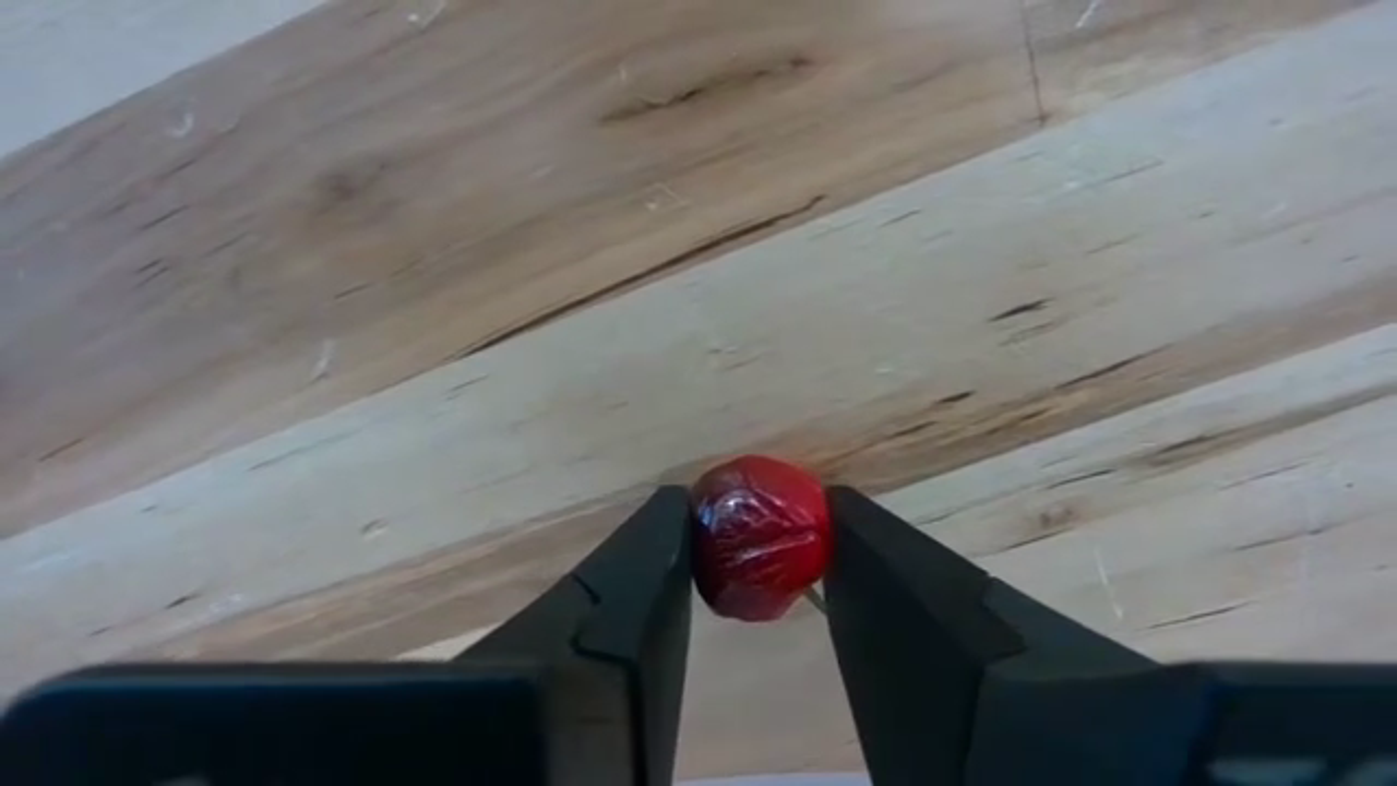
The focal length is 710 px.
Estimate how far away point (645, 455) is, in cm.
10.3
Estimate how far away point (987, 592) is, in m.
0.071
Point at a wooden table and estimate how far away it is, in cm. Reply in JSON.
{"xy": [439, 263], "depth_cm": 9.0}
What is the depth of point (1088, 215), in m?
0.089
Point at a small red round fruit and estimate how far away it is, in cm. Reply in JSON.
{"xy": [762, 538], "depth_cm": 9.1}
